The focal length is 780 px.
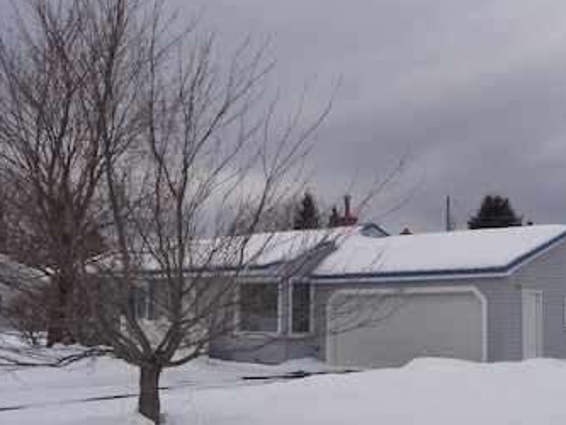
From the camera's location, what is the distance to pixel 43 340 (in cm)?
1042

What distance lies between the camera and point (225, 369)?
20627 millimetres

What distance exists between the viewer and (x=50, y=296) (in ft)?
23.6

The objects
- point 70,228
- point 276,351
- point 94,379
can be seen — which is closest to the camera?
point 70,228

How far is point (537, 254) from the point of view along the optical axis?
20.4m

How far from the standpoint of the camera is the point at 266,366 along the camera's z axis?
21652mm

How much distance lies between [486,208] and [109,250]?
49097mm

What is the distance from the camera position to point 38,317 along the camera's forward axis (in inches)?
286

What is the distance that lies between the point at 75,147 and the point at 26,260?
3.60 feet

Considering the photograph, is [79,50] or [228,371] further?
[228,371]

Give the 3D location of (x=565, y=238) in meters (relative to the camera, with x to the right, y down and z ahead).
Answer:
(8.18, 0.76, 21.90)

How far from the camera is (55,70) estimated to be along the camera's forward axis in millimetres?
7138

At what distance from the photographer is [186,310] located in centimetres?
712

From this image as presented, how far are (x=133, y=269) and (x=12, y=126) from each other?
1654mm

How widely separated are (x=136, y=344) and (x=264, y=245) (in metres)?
1.45

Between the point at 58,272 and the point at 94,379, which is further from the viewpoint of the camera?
the point at 94,379

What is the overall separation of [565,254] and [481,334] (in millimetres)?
4457

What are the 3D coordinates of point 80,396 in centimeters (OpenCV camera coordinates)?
(-370, 341, 1481)

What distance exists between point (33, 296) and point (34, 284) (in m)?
0.43

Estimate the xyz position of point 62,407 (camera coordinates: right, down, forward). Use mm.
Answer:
(-3510, 3127, 12897)

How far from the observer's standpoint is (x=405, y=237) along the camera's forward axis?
2492cm

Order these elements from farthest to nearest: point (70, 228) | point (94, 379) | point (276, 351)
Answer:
point (276, 351) → point (94, 379) → point (70, 228)
